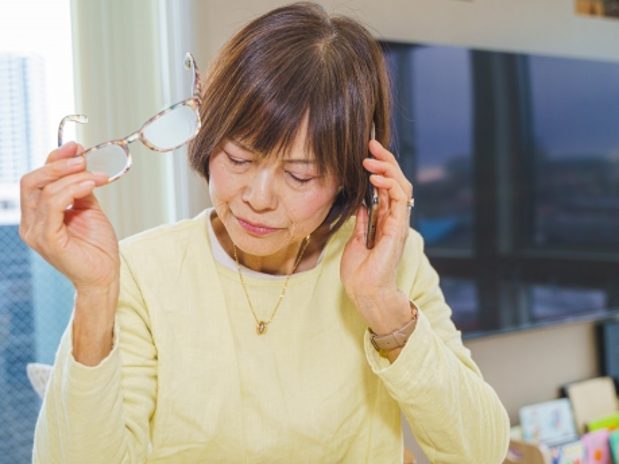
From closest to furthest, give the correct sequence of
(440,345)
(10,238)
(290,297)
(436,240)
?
(440,345) → (290,297) → (10,238) → (436,240)

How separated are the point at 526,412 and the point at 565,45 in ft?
5.03

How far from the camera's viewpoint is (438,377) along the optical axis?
0.99m

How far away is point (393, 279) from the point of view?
1.05m

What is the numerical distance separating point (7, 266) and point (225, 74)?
53.1 inches

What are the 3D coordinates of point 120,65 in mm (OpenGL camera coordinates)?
(-546, 481, -2135)

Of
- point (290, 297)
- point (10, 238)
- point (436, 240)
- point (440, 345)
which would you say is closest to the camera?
point (440, 345)

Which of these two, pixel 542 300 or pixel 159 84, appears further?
pixel 542 300

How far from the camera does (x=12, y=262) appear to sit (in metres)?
2.12

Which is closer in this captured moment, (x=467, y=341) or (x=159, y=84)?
(x=159, y=84)

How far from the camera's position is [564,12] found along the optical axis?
3.15 m

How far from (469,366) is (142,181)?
134 cm

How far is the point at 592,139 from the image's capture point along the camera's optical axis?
3.14 meters

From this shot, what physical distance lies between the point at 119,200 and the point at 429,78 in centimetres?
117

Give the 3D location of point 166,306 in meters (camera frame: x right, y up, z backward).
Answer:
(-0.21, -0.11, -1.12)

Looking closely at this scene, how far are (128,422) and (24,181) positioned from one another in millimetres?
371

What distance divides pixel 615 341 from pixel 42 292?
2403 millimetres

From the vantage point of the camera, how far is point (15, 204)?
2081mm

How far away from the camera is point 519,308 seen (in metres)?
2.82

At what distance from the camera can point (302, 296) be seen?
1.21 m

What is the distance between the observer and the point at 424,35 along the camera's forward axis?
275 cm

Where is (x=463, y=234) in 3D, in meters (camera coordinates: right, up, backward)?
(0.55, -0.01, -2.69)

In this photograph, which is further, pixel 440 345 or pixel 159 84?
pixel 159 84
